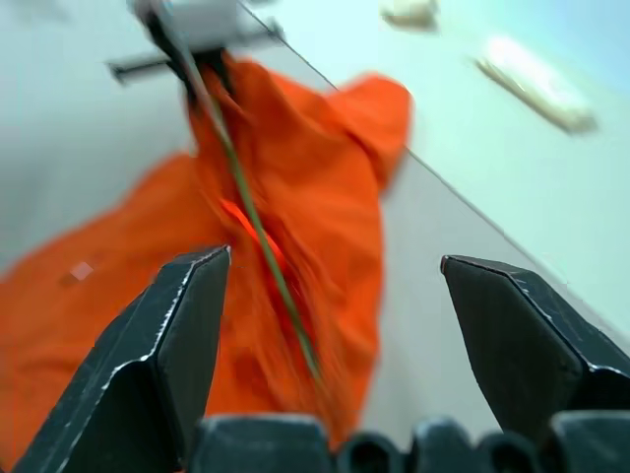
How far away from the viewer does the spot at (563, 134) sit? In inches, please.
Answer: around 19.1 inches
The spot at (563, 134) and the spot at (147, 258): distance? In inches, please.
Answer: around 19.8 inches
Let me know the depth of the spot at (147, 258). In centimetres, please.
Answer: around 28.0 centimetres
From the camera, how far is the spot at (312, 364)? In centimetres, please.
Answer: around 23.9 centimetres
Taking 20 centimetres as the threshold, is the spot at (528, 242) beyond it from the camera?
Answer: yes
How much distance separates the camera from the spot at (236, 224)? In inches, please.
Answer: around 11.3 inches
